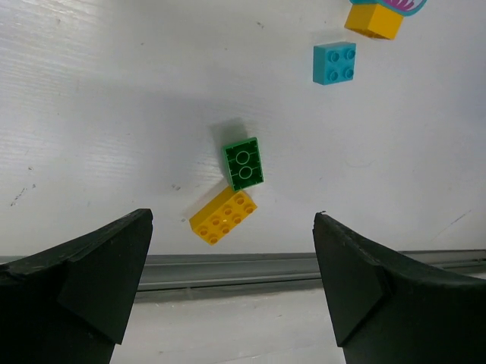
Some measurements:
(1) A robot computes the horizontal offset from the green lego at pixel (241,155) to the teal lego at pixel (335,57) in image pixels, with x increasing rightward. Is that offset negative or positive?
Solution: positive
(2) If we want the yellow lego at pixel (230,208) and the teal lego at pixel (335,57) less likely to touch, which way should the teal lego at pixel (335,57) be nudged sideways in the picture, right or left?
Solution: right
